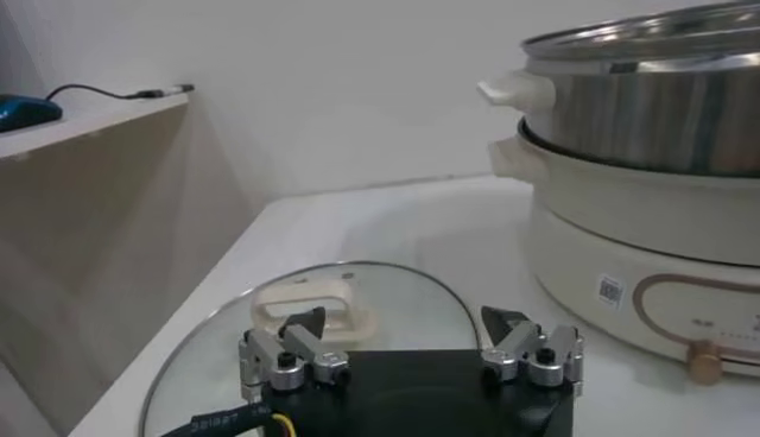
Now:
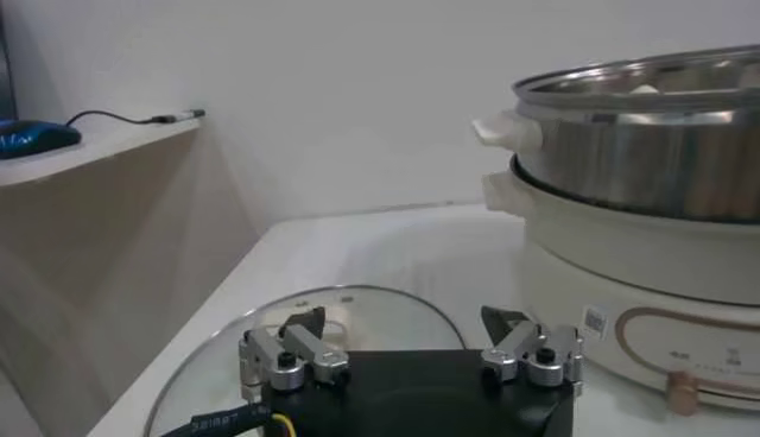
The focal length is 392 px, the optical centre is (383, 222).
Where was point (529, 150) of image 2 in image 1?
[539, 110]
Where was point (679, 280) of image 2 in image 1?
[705, 244]
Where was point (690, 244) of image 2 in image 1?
[719, 203]
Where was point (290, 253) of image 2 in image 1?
[287, 231]
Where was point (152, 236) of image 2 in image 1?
[145, 218]
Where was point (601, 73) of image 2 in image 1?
[615, 30]
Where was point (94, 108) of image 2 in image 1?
[75, 82]
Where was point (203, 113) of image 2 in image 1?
[192, 88]
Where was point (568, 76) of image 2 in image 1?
[579, 35]
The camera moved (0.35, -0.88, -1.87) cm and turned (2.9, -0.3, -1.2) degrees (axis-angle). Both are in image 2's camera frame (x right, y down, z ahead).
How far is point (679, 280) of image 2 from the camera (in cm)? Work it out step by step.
In image 1: (705, 244)
Lens distortion: small
Without the rotation = (705, 244) rotated by (-2.9, 0.3, 1.2) degrees = (709, 271)
Disparity in x = 709 - 679 = 30 px
Pixels from centre = 709 - 383 = 326 px
Depth = (focal length * move right - pixels from centre * move ahead) / disparity = (392 * 0.35 - 326 * (-1.87)) / 30 = (137.2 - (-609.62)) / 30 = 746.82 / 30 = 24.9 cm
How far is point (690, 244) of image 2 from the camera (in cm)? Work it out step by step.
In image 1: (719, 203)
Lens distortion: small
Without the rotation = (719, 203) rotated by (-2.9, 0.3, 1.2) degrees = (722, 230)
Disparity in x = 722 - 690 = 32 px
Pixels from centre = 722 - 383 = 339 px
Depth = (focal length * move right - pixels from centre * move ahead) / disparity = (392 * 0.35 - 339 * (-1.87)) / 32 = (137.2 - (-633.93)) / 32 = 771.13 / 32 = 24.1 cm
